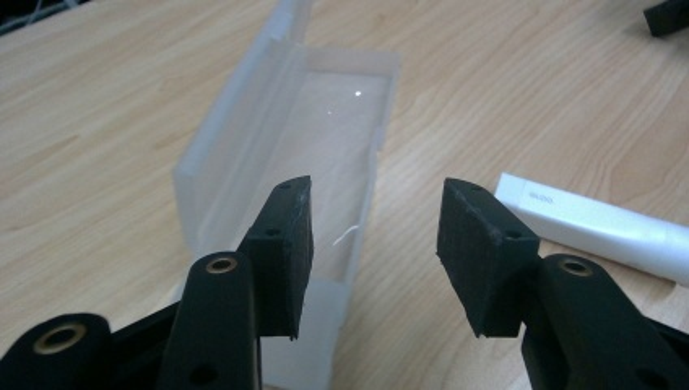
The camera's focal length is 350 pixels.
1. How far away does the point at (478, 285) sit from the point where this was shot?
Looking through the camera, the point at (478, 285) is about 8.1 cm away.
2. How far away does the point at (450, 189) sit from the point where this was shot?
Looking through the camera, the point at (450, 189) is about 9.8 cm away.
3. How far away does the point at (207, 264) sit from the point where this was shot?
Looking through the camera, the point at (207, 264) is about 7.2 cm away.
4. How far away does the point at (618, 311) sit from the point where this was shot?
Looking through the camera, the point at (618, 311) is about 5.8 cm away.
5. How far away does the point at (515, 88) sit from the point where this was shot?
Looking through the camera, the point at (515, 88) is about 24.1 cm away.
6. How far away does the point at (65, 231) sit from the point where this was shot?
Looking through the camera, the point at (65, 231) is about 20.2 cm away.
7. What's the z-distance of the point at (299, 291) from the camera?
From where the picture was taken, the point at (299, 291) is about 8.5 cm away.
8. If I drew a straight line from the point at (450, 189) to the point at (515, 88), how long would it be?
The straight-line distance between the point at (450, 189) and the point at (515, 88) is 18.2 cm.
